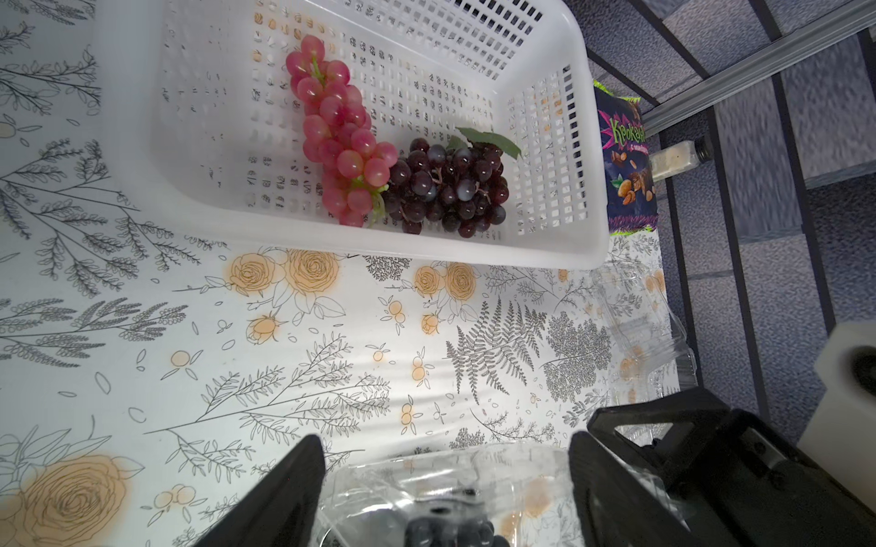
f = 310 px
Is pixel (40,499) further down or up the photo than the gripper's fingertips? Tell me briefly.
Pixel (40,499) is further down in the photo.

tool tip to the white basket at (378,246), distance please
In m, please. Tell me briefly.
Looks like 0.103 m.

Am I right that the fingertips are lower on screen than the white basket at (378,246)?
Yes.

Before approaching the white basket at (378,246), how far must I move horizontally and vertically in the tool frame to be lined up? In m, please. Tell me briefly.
Move 0.035 m left and 0.024 m up.

